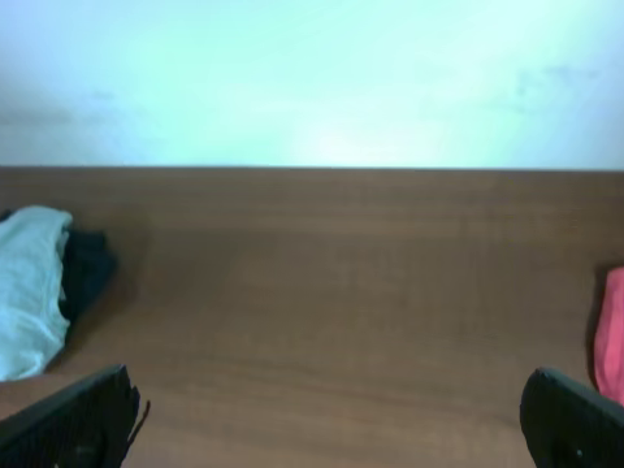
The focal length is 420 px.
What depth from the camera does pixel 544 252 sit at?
610 mm

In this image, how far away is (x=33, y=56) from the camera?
695 mm

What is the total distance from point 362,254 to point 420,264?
0.09 m

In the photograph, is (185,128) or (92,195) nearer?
(185,128)

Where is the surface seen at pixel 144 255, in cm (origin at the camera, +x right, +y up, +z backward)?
(-28.7, -3.7, -73.6)

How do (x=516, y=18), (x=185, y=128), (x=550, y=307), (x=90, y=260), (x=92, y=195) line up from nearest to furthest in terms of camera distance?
(x=516, y=18) < (x=550, y=307) < (x=90, y=260) < (x=185, y=128) < (x=92, y=195)

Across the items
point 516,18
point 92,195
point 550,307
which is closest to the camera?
point 516,18

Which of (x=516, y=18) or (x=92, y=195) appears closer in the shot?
(x=516, y=18)

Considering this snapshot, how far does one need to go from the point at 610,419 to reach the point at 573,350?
554 mm

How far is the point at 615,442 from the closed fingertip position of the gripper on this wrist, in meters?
0.05

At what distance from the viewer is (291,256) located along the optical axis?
0.68 m

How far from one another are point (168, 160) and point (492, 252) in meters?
0.63

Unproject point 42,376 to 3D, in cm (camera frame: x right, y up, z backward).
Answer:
(-39.8, -21.0, -63.4)

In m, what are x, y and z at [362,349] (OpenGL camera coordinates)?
(0.069, -0.157, -0.574)

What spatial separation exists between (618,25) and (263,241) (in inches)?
22.43

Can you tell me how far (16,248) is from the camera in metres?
0.63

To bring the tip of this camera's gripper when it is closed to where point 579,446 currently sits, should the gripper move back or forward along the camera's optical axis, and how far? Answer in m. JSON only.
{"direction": "back", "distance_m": 0.021}

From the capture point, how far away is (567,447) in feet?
0.26

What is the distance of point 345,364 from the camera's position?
1.858 ft

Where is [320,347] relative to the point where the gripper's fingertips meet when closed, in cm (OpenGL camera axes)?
(0.9, -12.3, -49.1)

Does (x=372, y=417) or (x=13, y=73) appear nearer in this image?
(x=372, y=417)

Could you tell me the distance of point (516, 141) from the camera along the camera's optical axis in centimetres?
66.5

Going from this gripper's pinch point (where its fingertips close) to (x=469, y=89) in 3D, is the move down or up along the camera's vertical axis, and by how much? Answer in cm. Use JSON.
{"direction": "up", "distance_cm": 24.6}

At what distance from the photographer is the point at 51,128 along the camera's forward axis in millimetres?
832

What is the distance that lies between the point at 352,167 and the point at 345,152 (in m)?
0.04

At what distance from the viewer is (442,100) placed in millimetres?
627

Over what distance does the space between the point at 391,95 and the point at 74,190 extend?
25.86 inches
